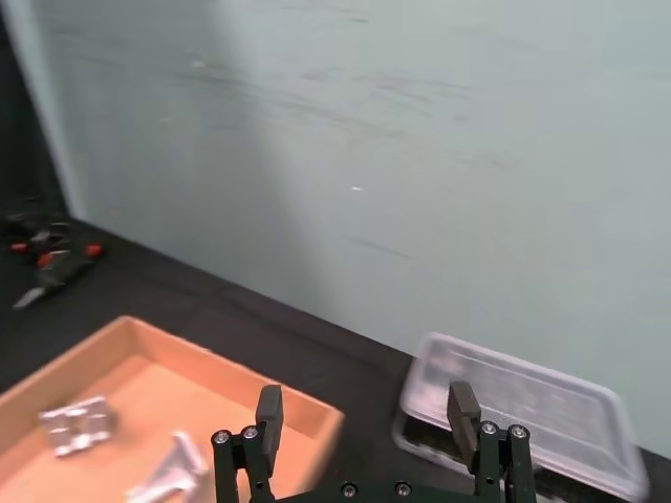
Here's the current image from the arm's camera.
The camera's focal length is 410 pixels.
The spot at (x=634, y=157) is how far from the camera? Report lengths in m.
0.474m

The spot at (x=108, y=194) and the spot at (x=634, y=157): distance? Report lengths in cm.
100.3cm

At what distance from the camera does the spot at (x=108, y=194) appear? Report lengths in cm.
96.0cm

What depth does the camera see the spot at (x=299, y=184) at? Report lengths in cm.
70.2cm

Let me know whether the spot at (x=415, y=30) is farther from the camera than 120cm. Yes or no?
No

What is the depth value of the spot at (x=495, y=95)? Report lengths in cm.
51.3cm

